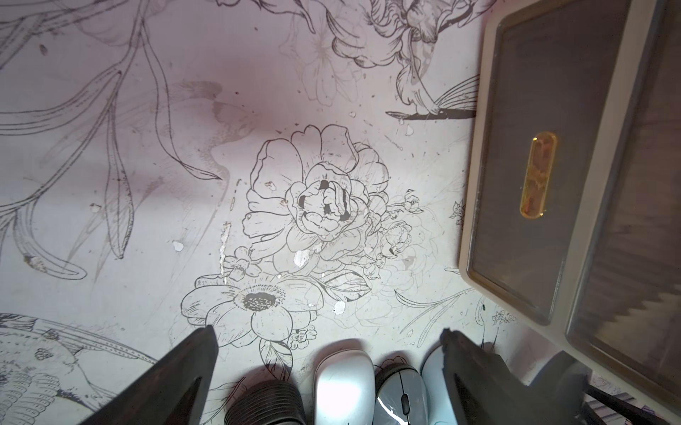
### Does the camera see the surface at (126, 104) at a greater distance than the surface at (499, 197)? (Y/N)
N

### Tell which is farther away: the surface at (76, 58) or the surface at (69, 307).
surface at (69, 307)

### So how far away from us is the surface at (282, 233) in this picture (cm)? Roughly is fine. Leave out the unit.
17

